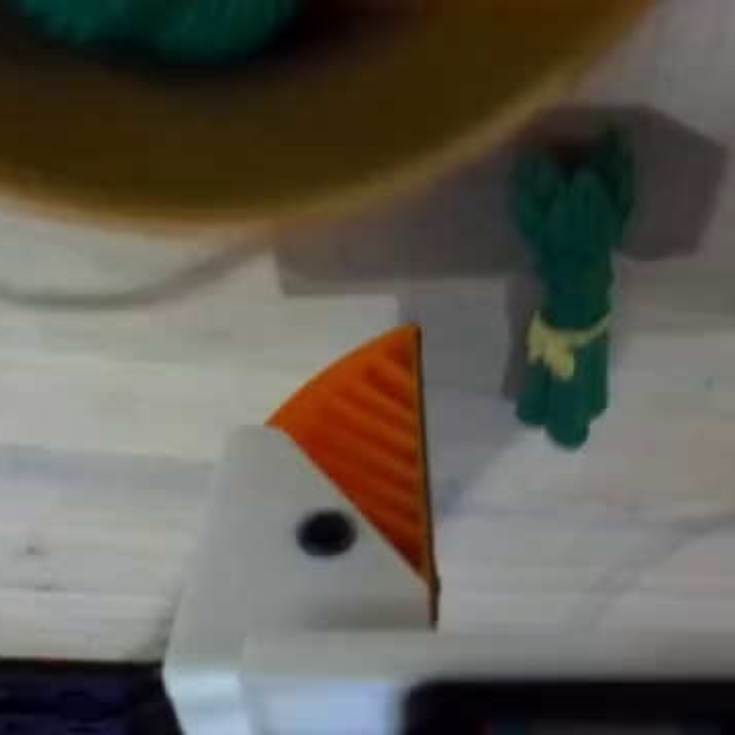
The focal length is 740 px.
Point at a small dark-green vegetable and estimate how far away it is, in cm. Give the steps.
Location: (566, 307)
Edges: (572, 143), (572, 448)
Size in the image = 448 - 143 = 305 px
True size ~ 9.6 cm
Distance = focal length * true size / size in the image = 740 * 9.6 / 305 = 23.3 cm
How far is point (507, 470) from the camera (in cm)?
28.3
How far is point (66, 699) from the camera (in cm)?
33.7
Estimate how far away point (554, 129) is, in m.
0.212
